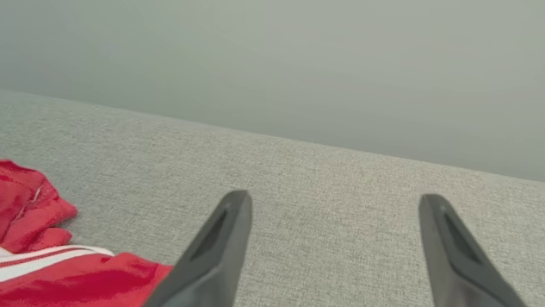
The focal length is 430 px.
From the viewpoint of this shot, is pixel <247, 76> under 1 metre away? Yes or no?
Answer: Yes
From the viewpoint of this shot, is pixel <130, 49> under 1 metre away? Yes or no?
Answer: Yes
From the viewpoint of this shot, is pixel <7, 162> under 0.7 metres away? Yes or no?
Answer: Yes
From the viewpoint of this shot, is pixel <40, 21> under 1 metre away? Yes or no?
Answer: Yes
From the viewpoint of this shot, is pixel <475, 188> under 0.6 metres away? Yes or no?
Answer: Yes
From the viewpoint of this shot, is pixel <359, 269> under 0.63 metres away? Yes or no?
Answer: Yes
